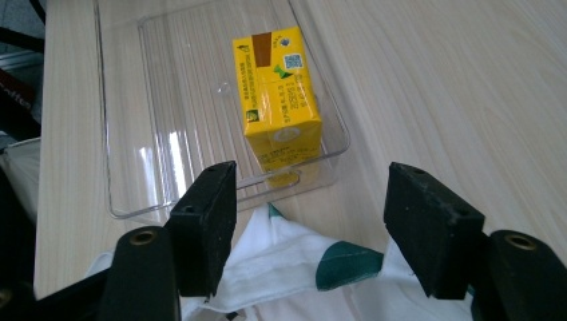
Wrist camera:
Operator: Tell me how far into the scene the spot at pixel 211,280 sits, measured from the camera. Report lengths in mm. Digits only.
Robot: 73
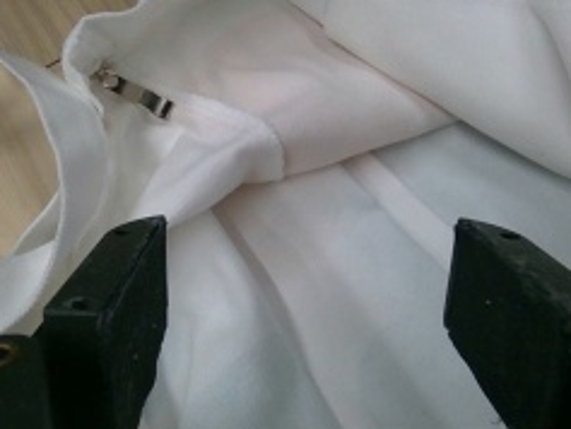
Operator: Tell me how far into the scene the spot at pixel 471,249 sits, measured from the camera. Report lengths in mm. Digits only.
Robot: 93
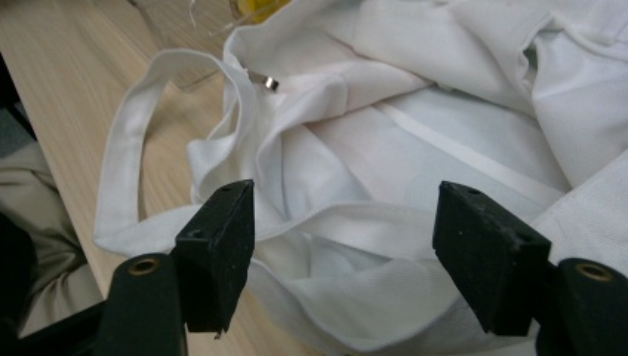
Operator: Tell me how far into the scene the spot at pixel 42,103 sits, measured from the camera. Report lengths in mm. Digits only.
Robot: 298
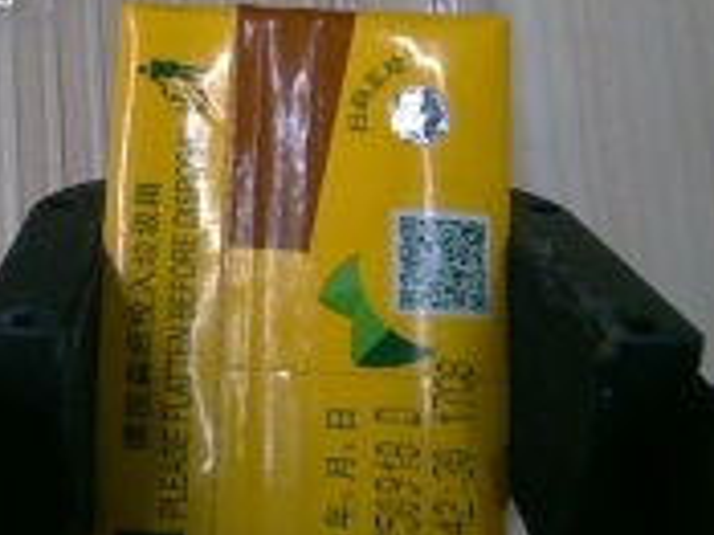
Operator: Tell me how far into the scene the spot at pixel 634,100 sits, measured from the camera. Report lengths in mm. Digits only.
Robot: 217
